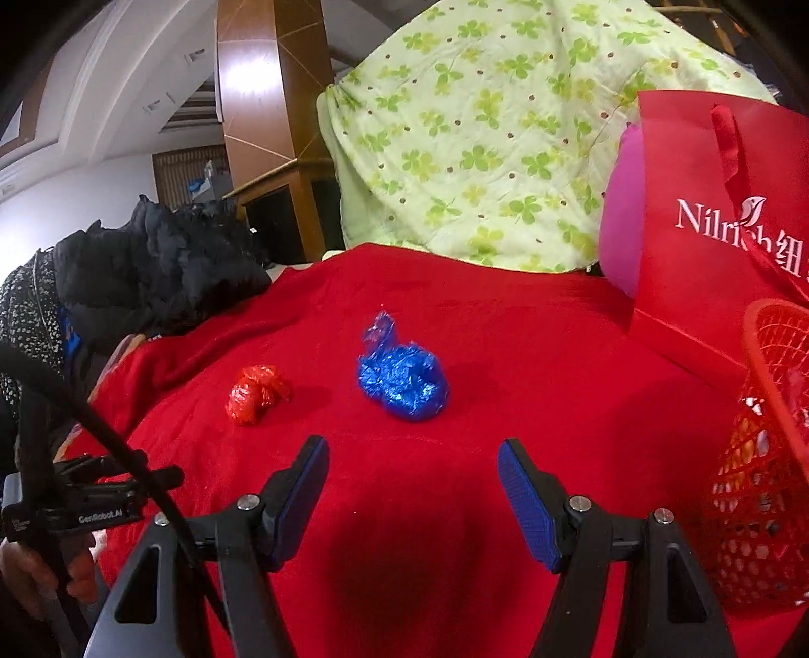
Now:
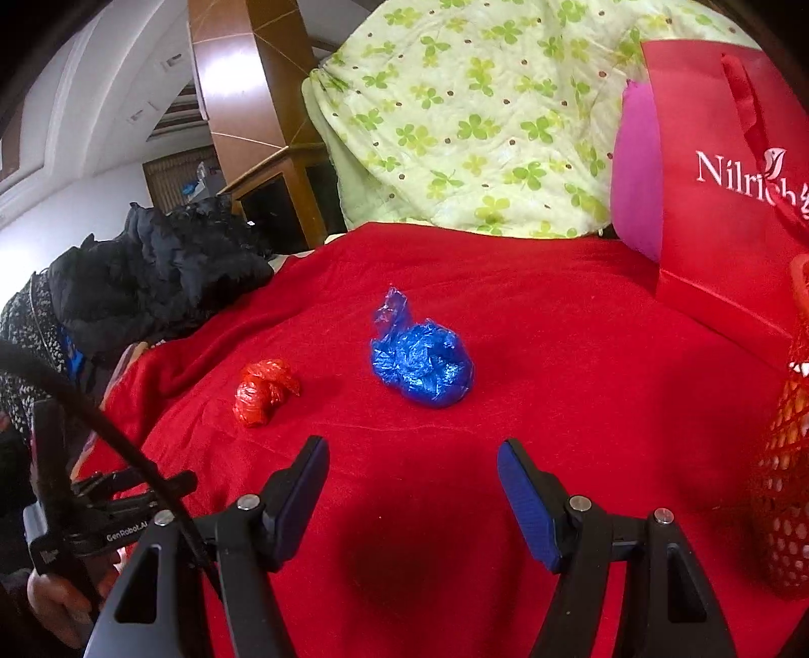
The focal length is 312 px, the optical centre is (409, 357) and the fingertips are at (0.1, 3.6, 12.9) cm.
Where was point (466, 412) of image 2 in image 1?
[439, 426]
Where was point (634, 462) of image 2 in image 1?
[589, 481]
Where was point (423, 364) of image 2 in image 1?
[404, 381]
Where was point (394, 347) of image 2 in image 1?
[379, 364]
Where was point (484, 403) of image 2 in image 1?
[456, 420]
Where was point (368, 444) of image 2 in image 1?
[351, 450]
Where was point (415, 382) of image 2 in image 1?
[395, 397]
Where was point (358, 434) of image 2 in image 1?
[342, 440]
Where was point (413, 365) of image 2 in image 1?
[394, 381]
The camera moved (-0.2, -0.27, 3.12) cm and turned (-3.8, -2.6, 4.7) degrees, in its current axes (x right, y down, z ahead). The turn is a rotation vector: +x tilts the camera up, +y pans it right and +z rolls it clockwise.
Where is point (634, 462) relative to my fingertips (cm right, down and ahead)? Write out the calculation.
Same point in image 1: (589, 481)
Lens distortion: too large to triangulate
Depth ≈ 16.1 cm
Right of the camera ≈ 15.2 cm
Down from the camera ≈ 7.1 cm
From the fingertips = (right, down, depth) - fingertips = (15.2, 7.1, 16.1) - (0.1, 3.6, 12.9) = (15.1, 3.5, 3.2) cm
Would the fingertips close on that exact spot? no
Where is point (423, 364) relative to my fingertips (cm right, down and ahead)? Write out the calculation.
Same point in image 1: (404, 381)
Lens distortion: small
With the camera's turn undone = (404, 381) rotated by (3.8, 2.6, -4.7) degrees = (419, 360)
Disparity in x = 419 - 423 = -4 px, too small to triangulate
Depth ≈ 24.0 cm
Right of the camera = (x - centre x) × depth / focal length = (423 - 409) × 24.0 / 312 = 1.1 cm
Down from the camera = (y - centre y) × depth / focal length = (364 - 357) × 24.0 / 312 = 0.5 cm
From the fingertips = (right, down, depth) - fingertips = (1.1, 0.5, 24.0) - (0.1, 3.6, 12.9) = (1.0, -3.1, 11.1) cm
Would the fingertips close on that exact spot? no
